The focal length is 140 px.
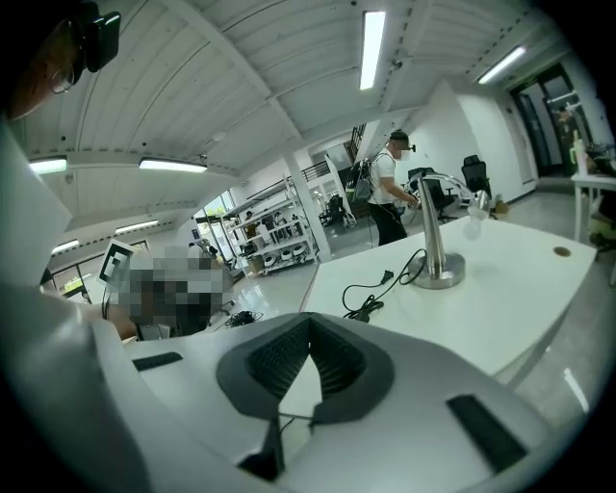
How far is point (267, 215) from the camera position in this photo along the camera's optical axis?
332.7cm

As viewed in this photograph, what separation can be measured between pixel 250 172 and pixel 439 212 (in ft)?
14.229

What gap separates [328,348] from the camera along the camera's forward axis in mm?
78

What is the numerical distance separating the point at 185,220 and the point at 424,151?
748.3cm

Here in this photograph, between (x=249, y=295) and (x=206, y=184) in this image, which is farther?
(x=206, y=184)

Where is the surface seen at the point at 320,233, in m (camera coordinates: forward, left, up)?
(3.317, -0.247, 0.223)

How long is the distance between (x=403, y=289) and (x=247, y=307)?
8.118ft

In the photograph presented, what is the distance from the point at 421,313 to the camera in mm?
221

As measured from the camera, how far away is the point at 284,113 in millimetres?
1822

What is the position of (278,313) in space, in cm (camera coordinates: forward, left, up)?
(180.1, 42.0, -93.5)

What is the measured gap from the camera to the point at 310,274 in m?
2.583

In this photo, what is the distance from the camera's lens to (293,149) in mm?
2942

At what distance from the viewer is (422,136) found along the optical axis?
2.642m

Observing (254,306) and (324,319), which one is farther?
(254,306)

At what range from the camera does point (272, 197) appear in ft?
11.135

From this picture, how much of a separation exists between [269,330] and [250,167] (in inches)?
157.36

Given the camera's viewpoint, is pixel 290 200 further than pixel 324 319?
Yes
